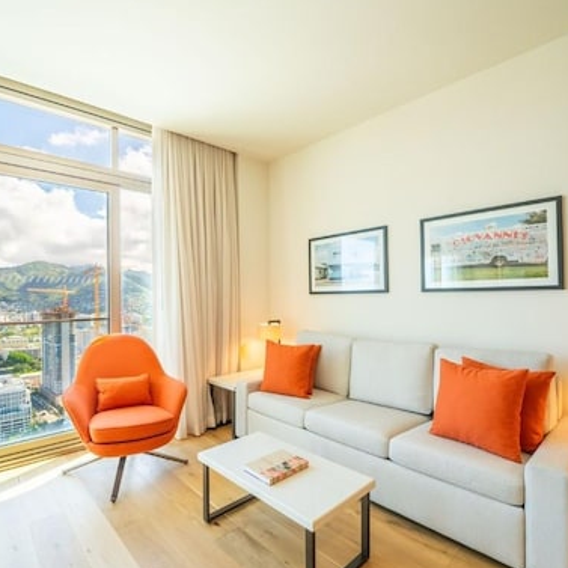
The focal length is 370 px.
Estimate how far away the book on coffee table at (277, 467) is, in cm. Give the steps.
Opposite edges: (252, 476), (302, 456)
Actual size: about 26.1 cm
Size in the image = sqrt((302 - 252)^2 + (476 - 456)^2) = 54 px
Depth = focal length * actual size / size in the image = 370 * 26.1 / 54 = 178.8 cm
